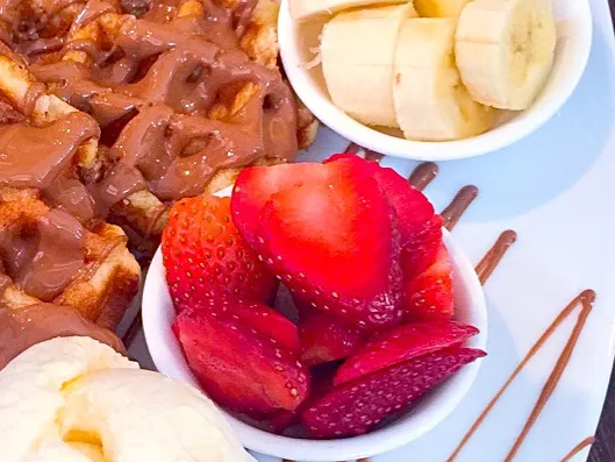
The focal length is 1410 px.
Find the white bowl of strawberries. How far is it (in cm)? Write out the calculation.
Pixel: (316, 310)
Edges: (151, 263), (481, 356)
Span in the image = √((481 - 151)² + (356 - 263)²) = 343 px
Real span ≈ 7.7 cm
Depth = focal length · real span / span in the image = 1410 · 7.7 / 343 = 31.7 cm
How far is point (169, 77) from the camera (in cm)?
36.2
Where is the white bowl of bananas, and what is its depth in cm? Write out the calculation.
Pixel: (434, 29)
Edges: (278, 34), (590, 25)
Span in the image = √((590 - 278)² + (34 - 25)²) = 312 px
Real span ≈ 8.2 cm
Depth = focal length · real span / span in the image = 1410 · 8.2 / 312 = 37.1 cm
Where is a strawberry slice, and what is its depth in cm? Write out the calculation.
Pixel: (381, 392)
Edges: (305, 427), (479, 350)
Span in the image = √((479 - 305)² + (427 - 350)²) = 190 px
Real span ≈ 4.2 cm
Depth = focal length · real span / span in the image = 1410 · 4.2 / 190 = 31.2 cm
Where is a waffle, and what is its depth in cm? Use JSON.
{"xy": [86, 12], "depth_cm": 37.5}
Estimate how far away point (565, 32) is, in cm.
37.8
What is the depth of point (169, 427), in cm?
27.3
